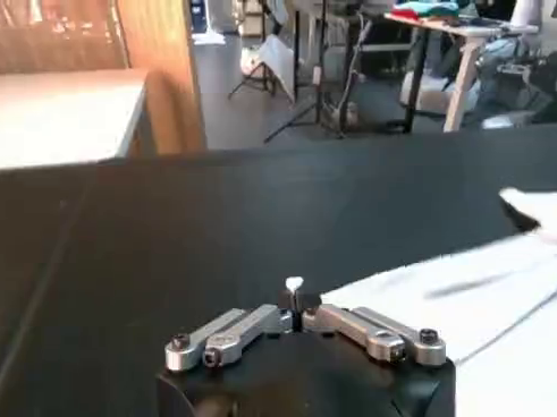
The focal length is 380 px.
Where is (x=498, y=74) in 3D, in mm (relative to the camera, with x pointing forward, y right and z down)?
(3010, 1774, -1084)

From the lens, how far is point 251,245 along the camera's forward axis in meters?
0.41

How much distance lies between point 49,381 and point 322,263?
25.6cm

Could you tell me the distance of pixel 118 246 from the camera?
411 millimetres

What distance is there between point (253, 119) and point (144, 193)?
251.8 centimetres

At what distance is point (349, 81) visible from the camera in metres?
2.21

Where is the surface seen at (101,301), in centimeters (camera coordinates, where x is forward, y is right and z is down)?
(34.5, -16.4, 8.7)

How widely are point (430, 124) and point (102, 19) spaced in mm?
2293

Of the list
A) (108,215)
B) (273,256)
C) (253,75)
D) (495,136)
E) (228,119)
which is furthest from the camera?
(253,75)

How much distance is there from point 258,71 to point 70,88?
291.6cm

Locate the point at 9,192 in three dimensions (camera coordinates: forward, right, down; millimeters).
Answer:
(505, -365, -22)

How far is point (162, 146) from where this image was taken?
118.3 centimetres

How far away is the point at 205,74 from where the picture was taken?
4064 millimetres

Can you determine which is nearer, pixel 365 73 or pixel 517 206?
pixel 517 206

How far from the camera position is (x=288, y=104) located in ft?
10.44

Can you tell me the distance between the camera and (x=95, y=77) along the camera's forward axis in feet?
3.29

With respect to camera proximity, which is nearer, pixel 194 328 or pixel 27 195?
pixel 194 328

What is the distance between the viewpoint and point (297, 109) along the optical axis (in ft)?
10.16

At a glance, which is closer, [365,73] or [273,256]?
[273,256]

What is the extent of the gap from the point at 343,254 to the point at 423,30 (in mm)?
2281

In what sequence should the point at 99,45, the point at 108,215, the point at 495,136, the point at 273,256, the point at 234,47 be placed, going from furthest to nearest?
1. the point at 234,47
2. the point at 99,45
3. the point at 495,136
4. the point at 108,215
5. the point at 273,256

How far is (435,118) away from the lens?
9.281 ft

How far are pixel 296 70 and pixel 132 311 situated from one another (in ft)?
10.84
